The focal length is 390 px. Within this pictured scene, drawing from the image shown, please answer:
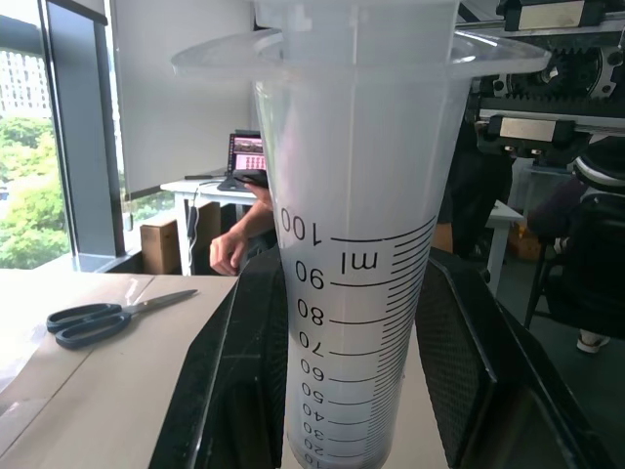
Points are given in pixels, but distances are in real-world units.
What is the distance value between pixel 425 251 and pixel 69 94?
132.1cm

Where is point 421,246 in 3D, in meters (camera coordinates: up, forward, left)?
(-0.002, 0.071, -0.020)

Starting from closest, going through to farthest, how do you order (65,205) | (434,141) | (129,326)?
(434,141), (129,326), (65,205)

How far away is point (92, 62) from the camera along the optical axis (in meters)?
1.06

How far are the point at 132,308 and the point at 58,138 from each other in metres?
0.94

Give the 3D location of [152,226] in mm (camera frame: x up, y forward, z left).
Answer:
(33, 1206, 493)

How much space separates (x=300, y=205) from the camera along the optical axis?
6.6 cm

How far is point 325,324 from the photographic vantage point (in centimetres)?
7.7

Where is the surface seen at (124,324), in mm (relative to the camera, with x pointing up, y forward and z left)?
(-98, 426, 206)

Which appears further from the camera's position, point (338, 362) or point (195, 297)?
point (195, 297)

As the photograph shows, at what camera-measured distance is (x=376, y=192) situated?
61mm

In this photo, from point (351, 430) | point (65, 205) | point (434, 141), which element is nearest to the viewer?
point (434, 141)

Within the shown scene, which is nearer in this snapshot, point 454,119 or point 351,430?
point 454,119

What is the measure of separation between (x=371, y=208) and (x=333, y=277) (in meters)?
0.01

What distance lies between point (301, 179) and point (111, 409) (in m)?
0.33

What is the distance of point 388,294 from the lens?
0.07 metres

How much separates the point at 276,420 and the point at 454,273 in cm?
4.3

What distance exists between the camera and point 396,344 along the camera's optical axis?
8.5 centimetres

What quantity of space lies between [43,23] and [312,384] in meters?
1.33

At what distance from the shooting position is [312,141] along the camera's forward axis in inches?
2.35

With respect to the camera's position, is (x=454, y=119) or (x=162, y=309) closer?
(x=454, y=119)

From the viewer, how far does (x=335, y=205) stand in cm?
6.3

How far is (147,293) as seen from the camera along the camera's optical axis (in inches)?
19.96
